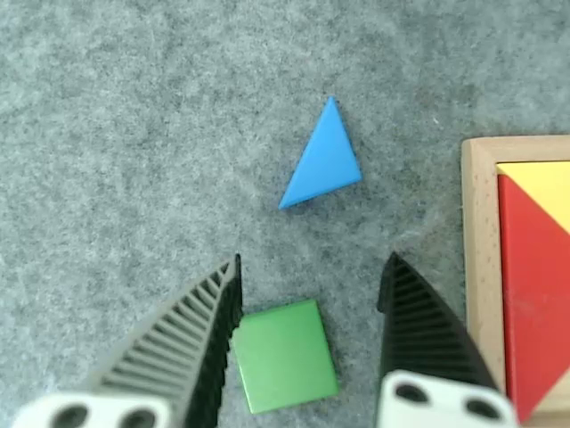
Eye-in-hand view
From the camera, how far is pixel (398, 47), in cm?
16.2 cm

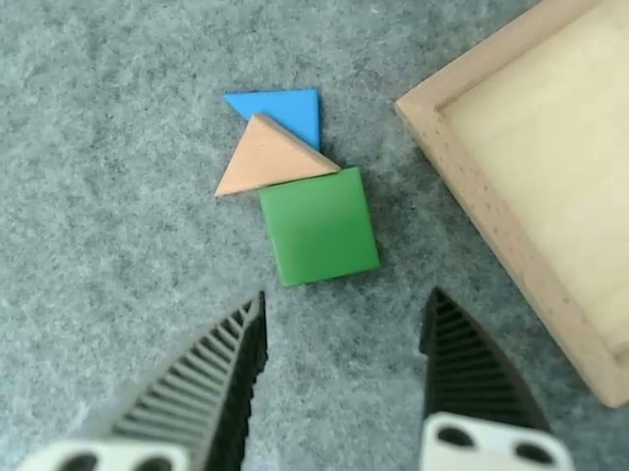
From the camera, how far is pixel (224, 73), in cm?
15.4 cm

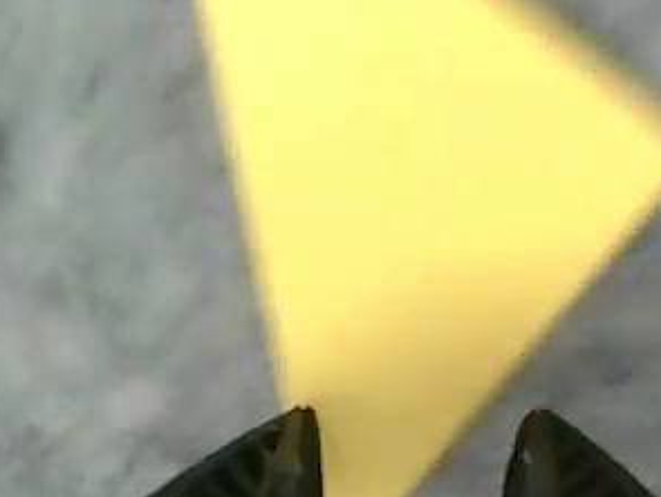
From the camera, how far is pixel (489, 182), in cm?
11.4 cm

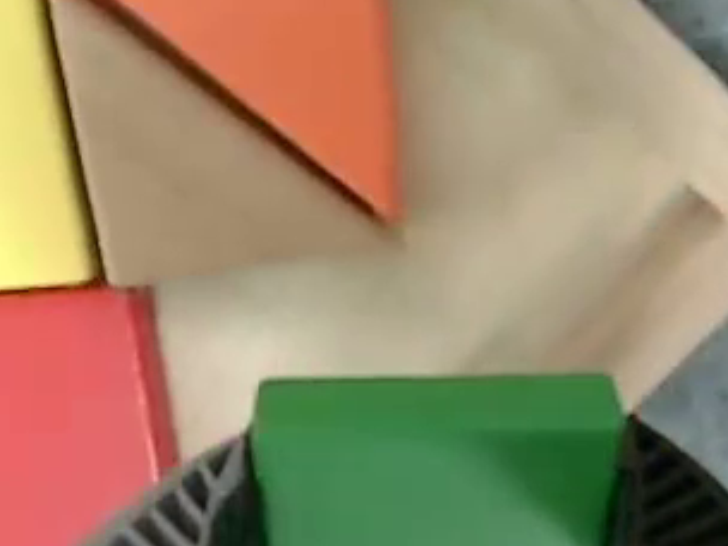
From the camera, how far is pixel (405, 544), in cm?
11.9 cm

